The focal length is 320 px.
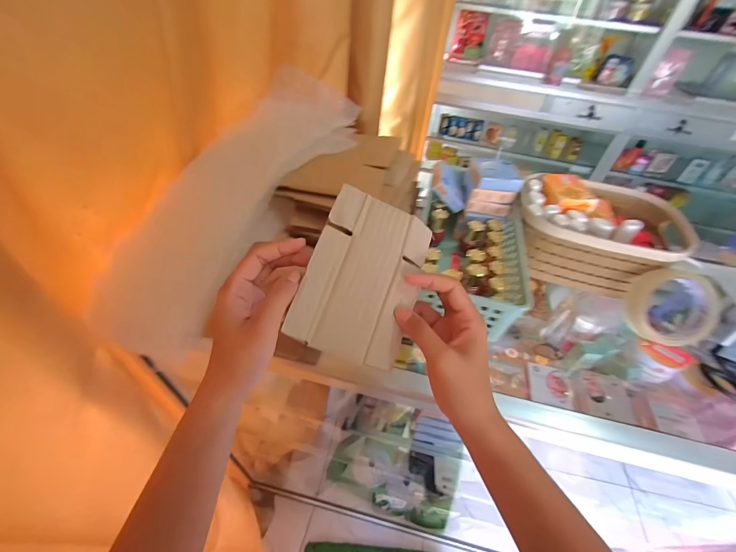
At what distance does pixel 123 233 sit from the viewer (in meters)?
0.416

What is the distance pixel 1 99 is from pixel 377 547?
4.386 ft

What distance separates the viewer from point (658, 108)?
1.365 m

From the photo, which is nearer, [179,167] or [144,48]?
[144,48]

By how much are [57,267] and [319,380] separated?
1.051ft

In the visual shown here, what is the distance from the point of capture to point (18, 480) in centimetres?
27.3

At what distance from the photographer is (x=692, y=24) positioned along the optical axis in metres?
1.431

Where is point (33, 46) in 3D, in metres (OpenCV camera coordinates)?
(-0.277, -0.191, 0.261)

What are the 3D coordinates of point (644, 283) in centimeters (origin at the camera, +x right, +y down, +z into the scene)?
(35.7, 1.0, 40.7)

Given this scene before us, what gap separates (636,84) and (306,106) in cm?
168.7

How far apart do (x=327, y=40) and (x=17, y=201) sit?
0.473 m

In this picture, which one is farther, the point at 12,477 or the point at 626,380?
the point at 626,380

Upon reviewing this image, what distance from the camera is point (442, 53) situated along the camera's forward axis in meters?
1.221

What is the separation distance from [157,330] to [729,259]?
0.944m

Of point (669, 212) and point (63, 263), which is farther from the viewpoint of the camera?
point (669, 212)

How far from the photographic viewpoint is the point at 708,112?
4.324 feet

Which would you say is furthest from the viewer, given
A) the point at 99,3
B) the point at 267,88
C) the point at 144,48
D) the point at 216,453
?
the point at 267,88

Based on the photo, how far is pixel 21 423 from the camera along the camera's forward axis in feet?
0.894

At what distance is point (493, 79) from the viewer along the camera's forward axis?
62.65 inches

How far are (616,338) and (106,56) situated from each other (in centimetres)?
85.5

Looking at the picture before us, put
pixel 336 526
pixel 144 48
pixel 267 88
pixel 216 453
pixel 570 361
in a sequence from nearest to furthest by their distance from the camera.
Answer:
pixel 216 453 → pixel 144 48 → pixel 267 88 → pixel 570 361 → pixel 336 526

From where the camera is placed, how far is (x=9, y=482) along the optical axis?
267 mm

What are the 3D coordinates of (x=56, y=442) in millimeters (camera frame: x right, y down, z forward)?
(-293, 156, 297)
